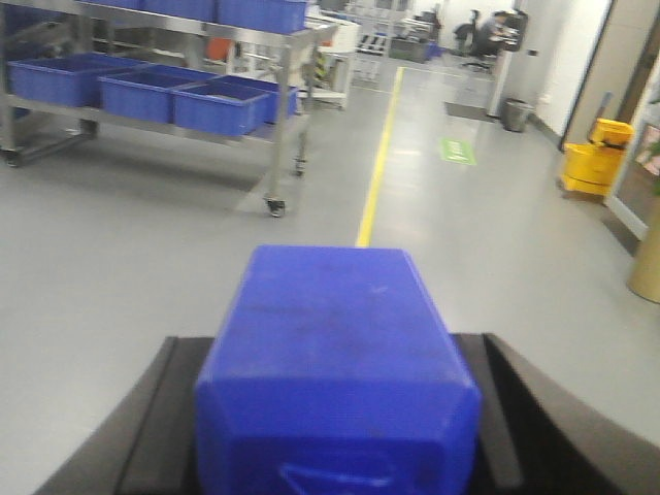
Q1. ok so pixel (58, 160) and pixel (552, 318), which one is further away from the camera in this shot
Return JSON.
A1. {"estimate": "pixel (58, 160)"}

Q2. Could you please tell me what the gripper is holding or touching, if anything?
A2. The gripper appears to be holding a blue, block-like object between its dark fingers.

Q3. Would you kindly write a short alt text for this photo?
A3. A wrist camera's view of a large indoor space with a grey floor, a yellow floor line and metal racks along one side.

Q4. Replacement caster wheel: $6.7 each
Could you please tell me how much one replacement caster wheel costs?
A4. One replacement caster wheel costs $6.7.

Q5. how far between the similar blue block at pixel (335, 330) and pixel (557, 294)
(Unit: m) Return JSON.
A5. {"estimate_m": 2.31}

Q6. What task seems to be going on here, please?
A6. Carrying an object indoors

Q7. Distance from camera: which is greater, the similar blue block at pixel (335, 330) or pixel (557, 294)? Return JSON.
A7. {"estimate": "pixel (557, 294)"}

